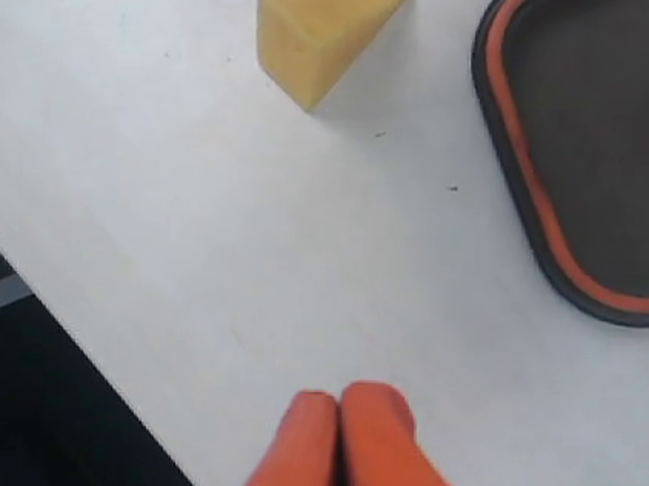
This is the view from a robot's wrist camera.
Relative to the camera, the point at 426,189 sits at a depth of 12.7 in.
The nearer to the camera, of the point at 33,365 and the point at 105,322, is the point at 105,322.
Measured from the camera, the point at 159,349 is 13.2 in away.
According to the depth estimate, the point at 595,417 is 11.9 in from the camera.
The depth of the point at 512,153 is 12.1 in.
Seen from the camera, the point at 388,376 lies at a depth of 12.5 in.
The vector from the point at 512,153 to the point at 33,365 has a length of 15.2 in.
